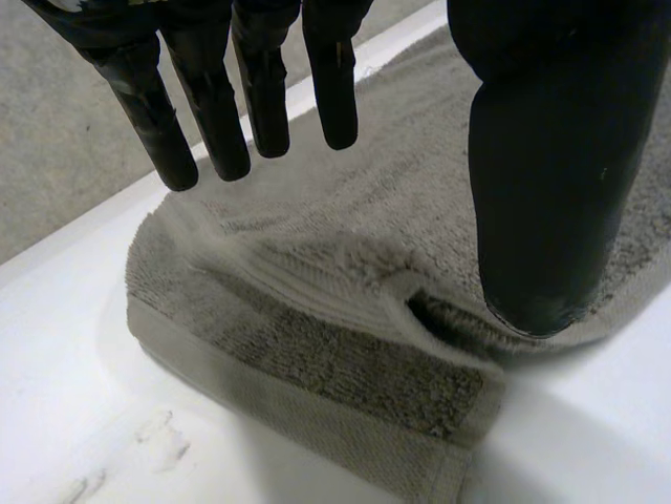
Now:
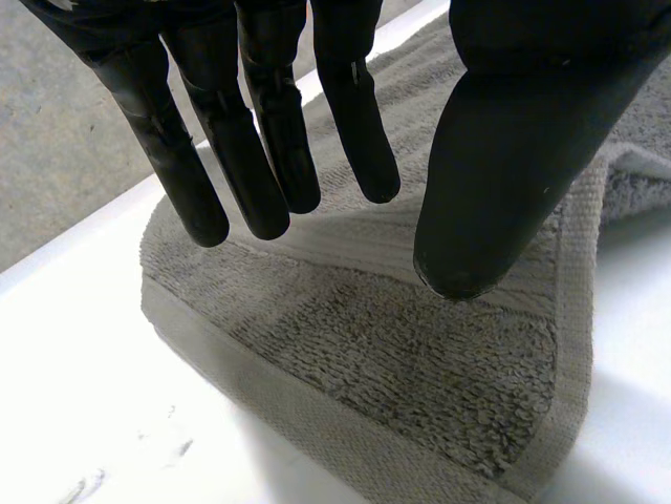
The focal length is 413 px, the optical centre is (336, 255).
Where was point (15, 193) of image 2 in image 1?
[9, 191]
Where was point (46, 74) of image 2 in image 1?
[44, 74]
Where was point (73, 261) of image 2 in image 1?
[68, 262]
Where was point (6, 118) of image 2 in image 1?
[2, 116]
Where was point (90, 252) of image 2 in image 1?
[85, 253]
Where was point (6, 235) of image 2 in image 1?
[0, 232]
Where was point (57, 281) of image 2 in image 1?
[51, 281]
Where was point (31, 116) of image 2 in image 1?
[28, 115]
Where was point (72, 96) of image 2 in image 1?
[69, 96]
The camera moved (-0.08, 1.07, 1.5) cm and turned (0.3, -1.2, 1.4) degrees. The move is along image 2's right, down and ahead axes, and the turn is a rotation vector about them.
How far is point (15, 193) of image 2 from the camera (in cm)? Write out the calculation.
In image 1: (9, 191)
Lens distortion: small
Corrected for the turn = (9, 191) rotated by (-0.3, 1.2, -1.4) degrees = (22, 202)
Disparity in y = 202 - 193 = 9 px, too small to triangulate
Depth by eye ≈ 58.3 cm
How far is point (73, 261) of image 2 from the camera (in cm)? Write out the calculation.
In image 1: (68, 262)
Lens distortion: small
Corrected for the turn = (68, 262) rotated by (-0.3, 1.2, -1.4) degrees = (80, 270)
Disparity in y = 270 - 261 = 9 px, too small to triangulate
Depth by eye ≈ 48.2 cm
